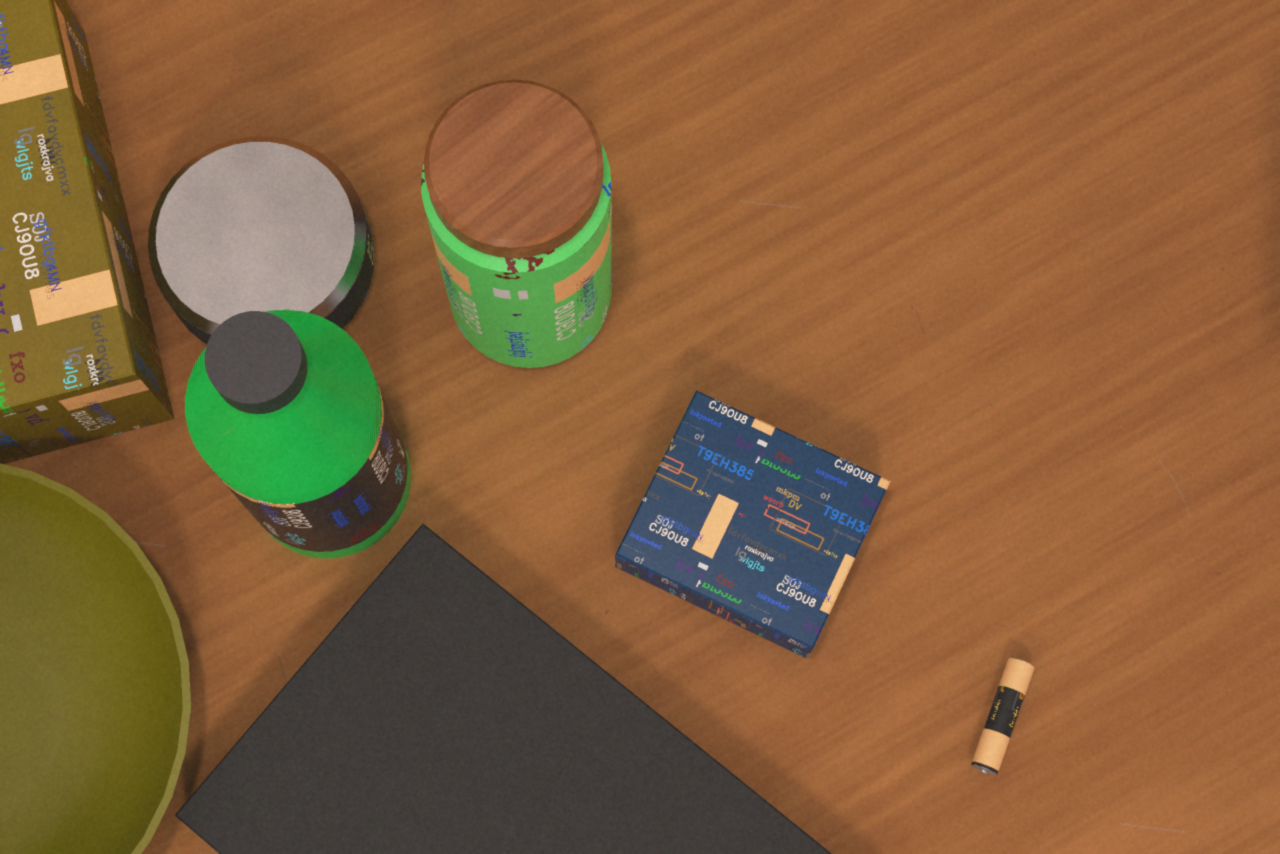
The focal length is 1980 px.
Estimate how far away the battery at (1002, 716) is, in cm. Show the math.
Actual span ≈ 4.6 cm
Opposite edges: (982, 773), (1022, 660)
Span in the image = √((1022 - 982)² + (773 - 660)²) = 120 px
Distance = focal length × actual span / span in the image = 1980 × 4.6 / 120 = 75.9 cm
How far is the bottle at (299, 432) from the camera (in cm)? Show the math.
Actual span ≈ 6.1 cm
Opposite edges: (232, 491), (371, 370)
Span in the image = √((371 - 232)² + (491 - 370)²) = 184 px
Distance = focal length × actual span / span in the image = 1980 × 6.1 / 184 = 65.6 cm
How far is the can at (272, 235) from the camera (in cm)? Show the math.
Actual span ≈ 8.5 cm
Opposite edges: (148, 249), (368, 225)
Span in the image = √((368 - 148)² + (249 - 225)²) = 221 px
Distance = focal length × actual span / span in the image = 1980 × 8.5 / 221 = 76.2 cm
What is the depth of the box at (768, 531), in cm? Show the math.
Actual span ≈ 8.2 cm
Opposite edges: (653, 478), (848, 569)
Span in the image = √((848 - 653)² + (569 - 478)²) = 215 px
Distance = focal length × actual span / span in the image = 1980 × 8.2 / 215 = 75.5 cm
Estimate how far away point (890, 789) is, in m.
0.75
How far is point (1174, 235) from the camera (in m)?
0.81
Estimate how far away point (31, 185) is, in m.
0.74
